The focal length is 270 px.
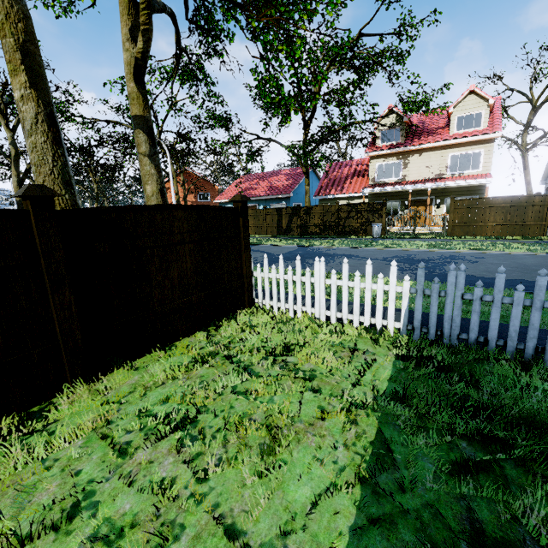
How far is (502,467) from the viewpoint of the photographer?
6.66 feet

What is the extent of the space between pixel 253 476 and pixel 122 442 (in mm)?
1211

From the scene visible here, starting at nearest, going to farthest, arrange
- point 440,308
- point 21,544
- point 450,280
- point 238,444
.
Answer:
point 21,544, point 238,444, point 450,280, point 440,308

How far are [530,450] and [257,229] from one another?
23985 mm

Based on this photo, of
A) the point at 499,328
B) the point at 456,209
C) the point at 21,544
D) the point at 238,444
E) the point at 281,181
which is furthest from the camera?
the point at 281,181

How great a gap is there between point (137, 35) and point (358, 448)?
1448 centimetres

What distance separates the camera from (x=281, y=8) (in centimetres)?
1134

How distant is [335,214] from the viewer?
68.5 ft

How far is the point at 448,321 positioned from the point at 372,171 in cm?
2147

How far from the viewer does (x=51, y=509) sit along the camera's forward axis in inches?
72.2

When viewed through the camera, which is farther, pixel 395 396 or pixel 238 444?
pixel 395 396

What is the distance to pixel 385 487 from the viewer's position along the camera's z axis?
6.26 ft

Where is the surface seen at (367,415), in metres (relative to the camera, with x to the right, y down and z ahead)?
(0.89, 1.34, 2.59)

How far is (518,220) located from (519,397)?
17.5 m

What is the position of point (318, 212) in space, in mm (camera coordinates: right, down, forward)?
(3480, -4832, 21625)

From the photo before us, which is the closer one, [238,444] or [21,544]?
[21,544]

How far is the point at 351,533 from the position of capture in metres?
1.64

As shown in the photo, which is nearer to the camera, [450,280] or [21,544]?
[21,544]

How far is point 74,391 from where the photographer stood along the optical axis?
2.98 meters

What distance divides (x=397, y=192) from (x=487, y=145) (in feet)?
19.7

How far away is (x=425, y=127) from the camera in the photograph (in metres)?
21.0

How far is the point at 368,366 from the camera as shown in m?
3.42

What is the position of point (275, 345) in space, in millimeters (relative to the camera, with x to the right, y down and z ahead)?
(19, 1074, 4117)
